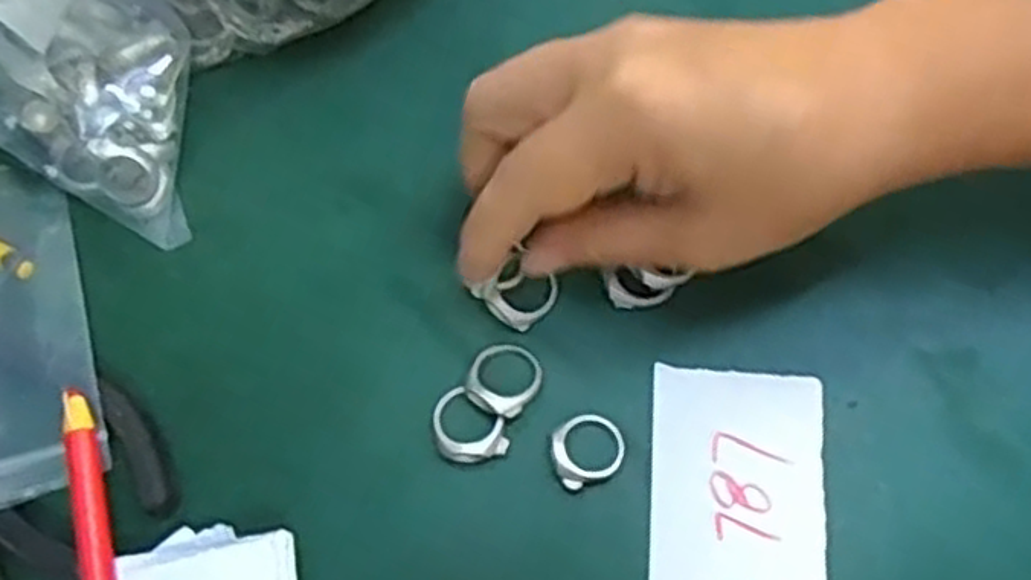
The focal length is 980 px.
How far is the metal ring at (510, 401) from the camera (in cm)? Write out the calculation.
Endpoints: (464, 381), (542, 381)
True size ~ 2.4 cm
Apparent size = 542 - 464 = 78 px
Distance from the camera = focal length * true size / apparent size = 980 * 2.4 / 78 = 30.2 cm
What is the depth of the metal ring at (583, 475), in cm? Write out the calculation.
Endpoints: (580, 414), (580, 489)
True size ~ 2.3 cm
Apparent size = 489 - 414 = 75 px
Distance from the camera = focal length * true size / apparent size = 980 * 2.3 / 75 = 30.1 cm
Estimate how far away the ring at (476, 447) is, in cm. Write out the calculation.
Endpoints: (432, 424), (505, 424)
True size ~ 2.2 cm
Apparent size = 505 - 432 = 73 px
Distance from the camera = focal length * true size / apparent size = 980 * 2.2 / 73 = 29.5 cm
